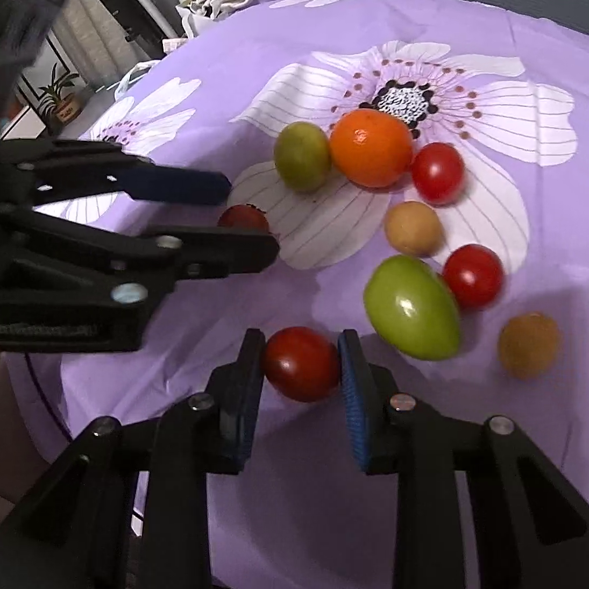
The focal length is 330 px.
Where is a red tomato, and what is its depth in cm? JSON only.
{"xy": [301, 362], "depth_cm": 10.3}
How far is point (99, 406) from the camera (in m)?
0.109
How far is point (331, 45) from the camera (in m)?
0.291
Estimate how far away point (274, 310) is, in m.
0.151
